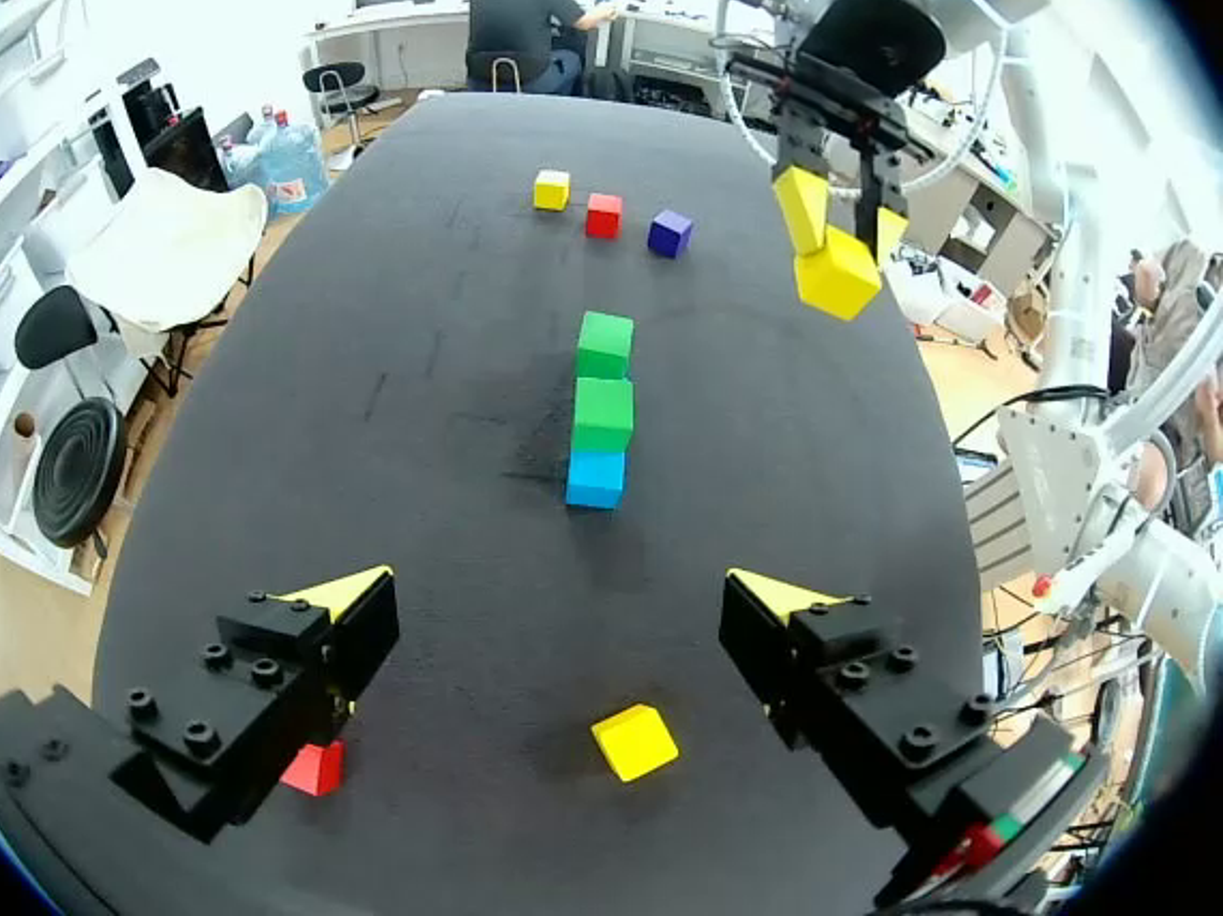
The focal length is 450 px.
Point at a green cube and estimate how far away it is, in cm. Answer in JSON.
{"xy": [601, 400], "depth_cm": 23.9}
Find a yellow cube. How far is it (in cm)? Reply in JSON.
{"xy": [634, 739], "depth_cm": 17.3}
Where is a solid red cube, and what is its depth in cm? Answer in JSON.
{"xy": [606, 207], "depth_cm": 38.6}
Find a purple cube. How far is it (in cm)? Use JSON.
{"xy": [672, 230], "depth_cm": 37.6}
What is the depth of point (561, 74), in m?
1.618
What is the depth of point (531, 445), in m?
0.288
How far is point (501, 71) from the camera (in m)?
1.446
